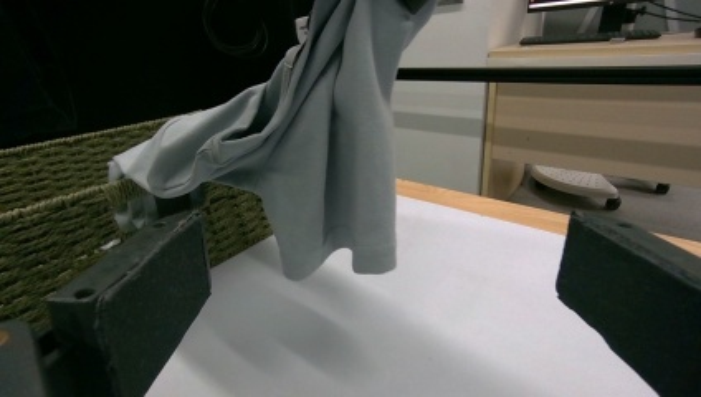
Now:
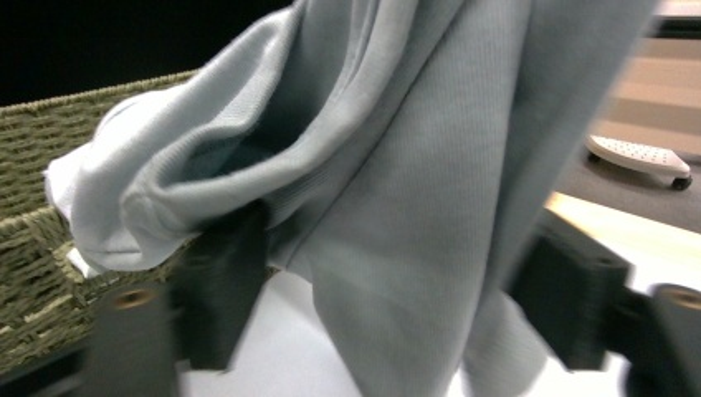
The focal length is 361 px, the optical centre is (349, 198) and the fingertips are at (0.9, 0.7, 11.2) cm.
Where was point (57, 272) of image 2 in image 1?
[114, 222]
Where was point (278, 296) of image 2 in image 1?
[253, 259]
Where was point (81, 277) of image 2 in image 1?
[126, 230]
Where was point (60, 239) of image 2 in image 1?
[119, 200]
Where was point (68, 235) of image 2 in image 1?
[124, 197]
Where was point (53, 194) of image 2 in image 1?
[122, 170]
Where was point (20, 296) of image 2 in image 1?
[94, 235]
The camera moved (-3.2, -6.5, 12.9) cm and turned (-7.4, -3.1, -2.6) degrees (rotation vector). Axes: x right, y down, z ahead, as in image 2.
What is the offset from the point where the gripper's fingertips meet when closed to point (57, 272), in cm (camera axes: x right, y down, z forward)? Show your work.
Same point in image 1: (114, 222)
Lens distortion: small
With the camera's turn undone = (114, 222) rotated by (7.4, 3.1, 2.6) degrees = (141, 165)
Shift in y = 165 - 272 = -107 px
Pixels from centre = 165 - 198 = -33 px
Depth = (focal length * move down - pixels from centre * move ahead) / shift = (361 * (-6.5) - (-33) * 12.9) / (-107) = (-2346.5 - (-425.7)) / (-107) = -1920.8 / (-107) = 18.0 cm
Right of the camera ~ -14.8 cm
Down from the camera ~ 3.7 cm
From the fingertips = (right, down, depth) - fingertips = (-14.8, 3.7, 18.0) - (0.9, 0.7, 11.2) = (-15.7, 3.0, 6.8) cm
Is that point where the fingertips would close? no
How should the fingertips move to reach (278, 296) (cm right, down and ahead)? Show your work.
Same point in image 1: (253, 259)
Lens distortion: small
With the camera's turn undone = (253, 259) rotated by (7.4, 3.1, 2.6) degrees = (273, 207)
Shift in y = 207 - 296 = -89 px
Pixels from centre = 207 - 198 = 9 px
Depth = (focal length * move down - pixels from centre * move ahead) / shift = (361 * (-6.5) - 9 * 12.9) / (-89) = (-2346.5 - 116.1) / (-89) = -2462.6 / (-89) = 27.7 cm
Right of the camera ~ -5.5 cm
Down from the camera ~ 7.7 cm
From the fingertips = (right, down, depth) - fingertips = (-5.5, 7.7, 27.7) - (0.9, 0.7, 11.2) = (-6.4, 7.0, 16.5) cm
Is that point where the fingertips would close? no
